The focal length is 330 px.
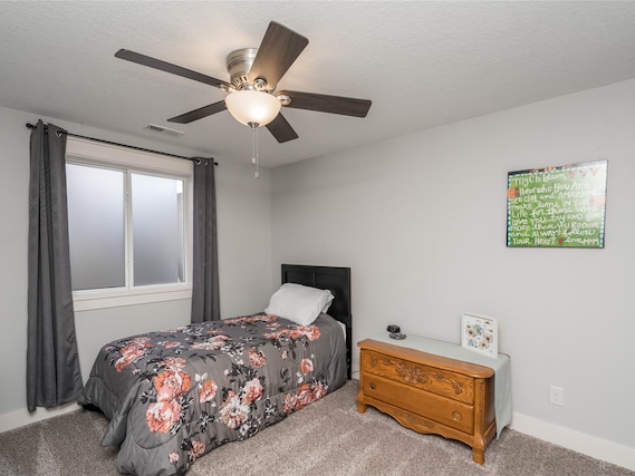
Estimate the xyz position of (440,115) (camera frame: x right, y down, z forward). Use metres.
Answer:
(0.95, -0.95, 2.55)

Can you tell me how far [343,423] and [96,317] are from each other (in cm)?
223

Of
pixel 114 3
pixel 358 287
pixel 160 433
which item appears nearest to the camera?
pixel 114 3

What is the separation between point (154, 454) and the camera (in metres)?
1.84

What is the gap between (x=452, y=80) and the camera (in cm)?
202

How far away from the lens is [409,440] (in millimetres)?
2261

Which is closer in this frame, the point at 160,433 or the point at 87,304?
the point at 160,433

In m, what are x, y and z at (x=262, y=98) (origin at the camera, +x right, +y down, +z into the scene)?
(-0.26, -0.66, 1.55)

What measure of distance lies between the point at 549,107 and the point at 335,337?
247 centimetres

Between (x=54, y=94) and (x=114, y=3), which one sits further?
(x=54, y=94)

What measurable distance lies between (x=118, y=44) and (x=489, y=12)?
5.79 ft

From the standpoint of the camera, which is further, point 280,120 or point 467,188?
point 467,188

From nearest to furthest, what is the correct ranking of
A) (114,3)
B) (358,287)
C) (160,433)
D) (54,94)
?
(114,3) → (160,433) → (54,94) → (358,287)

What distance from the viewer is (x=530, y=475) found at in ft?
6.27

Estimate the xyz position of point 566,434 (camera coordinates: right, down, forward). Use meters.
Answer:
(1.64, 1.30, 2.18)

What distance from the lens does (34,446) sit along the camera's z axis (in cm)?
219

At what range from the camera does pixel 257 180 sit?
4144 mm

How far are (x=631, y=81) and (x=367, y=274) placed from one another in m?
2.31

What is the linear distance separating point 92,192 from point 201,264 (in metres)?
1.17

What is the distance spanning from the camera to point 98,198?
9.83ft

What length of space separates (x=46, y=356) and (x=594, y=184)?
4.03 meters

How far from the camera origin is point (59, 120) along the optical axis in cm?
264

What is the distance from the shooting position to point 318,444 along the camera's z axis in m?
2.22
